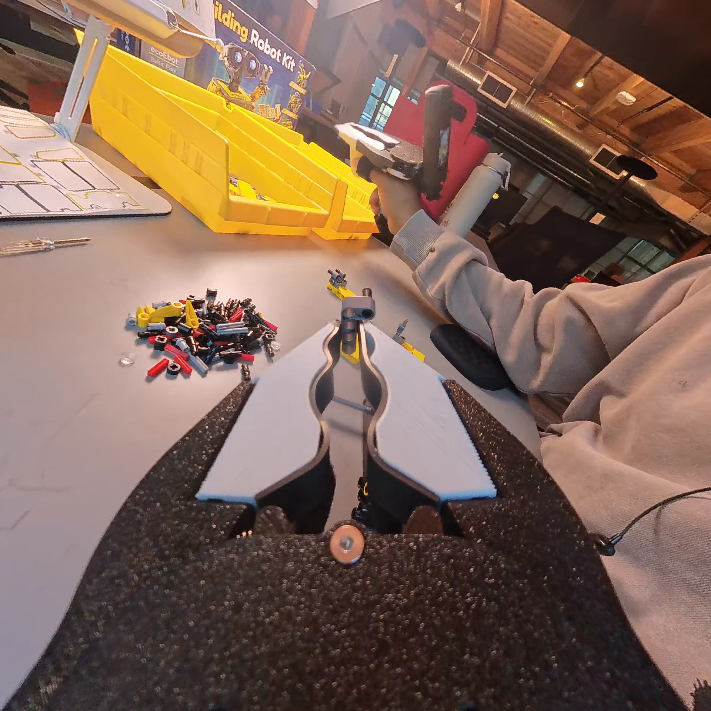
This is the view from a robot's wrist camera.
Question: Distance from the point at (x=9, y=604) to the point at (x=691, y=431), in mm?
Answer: Around 372 mm.

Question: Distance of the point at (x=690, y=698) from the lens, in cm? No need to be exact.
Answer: The depth is 14 cm.

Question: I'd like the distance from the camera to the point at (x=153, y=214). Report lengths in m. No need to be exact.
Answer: It's roughly 0.33 m from the lens.

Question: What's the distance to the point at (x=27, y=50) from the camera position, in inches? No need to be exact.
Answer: That's 80 in.

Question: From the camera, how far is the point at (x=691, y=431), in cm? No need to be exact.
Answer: 21 cm.

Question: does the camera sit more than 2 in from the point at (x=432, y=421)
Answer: Yes

